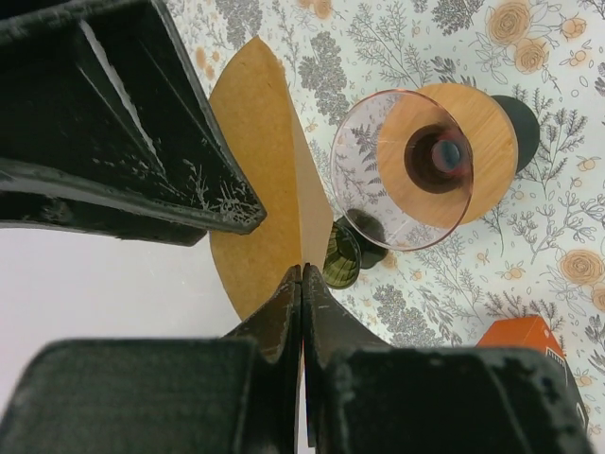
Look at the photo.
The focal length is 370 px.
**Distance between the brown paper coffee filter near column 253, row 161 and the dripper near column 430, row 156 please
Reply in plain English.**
The Euclidean distance from the brown paper coffee filter near column 253, row 161 to the dripper near column 430, row 156 measures 22.9 cm.

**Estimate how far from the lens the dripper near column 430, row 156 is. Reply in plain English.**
The range from the camera to the dripper near column 430, row 156 is 33.2 cm.

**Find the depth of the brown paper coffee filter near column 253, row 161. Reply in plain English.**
The distance from the camera to the brown paper coffee filter near column 253, row 161 is 14.9 cm.

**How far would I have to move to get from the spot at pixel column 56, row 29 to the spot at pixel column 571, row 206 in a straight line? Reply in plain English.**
The distance from the spot at pixel column 56, row 29 to the spot at pixel column 571, row 206 is 43.8 cm.

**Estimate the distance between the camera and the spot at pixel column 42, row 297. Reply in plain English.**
The distance between the lens and the spot at pixel column 42, row 297 is 51.1 cm.

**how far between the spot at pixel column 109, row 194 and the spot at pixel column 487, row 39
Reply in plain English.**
Going straight from the spot at pixel column 109, row 194 to the spot at pixel column 487, row 39 covers 41.8 cm.

